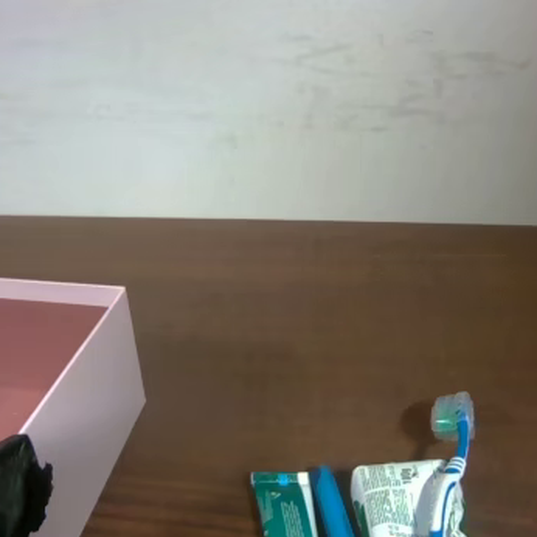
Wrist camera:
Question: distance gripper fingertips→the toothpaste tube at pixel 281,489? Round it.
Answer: I'd put it at 0.20 metres.

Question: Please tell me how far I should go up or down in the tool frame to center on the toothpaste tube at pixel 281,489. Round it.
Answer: You'd move 0.15 metres down.

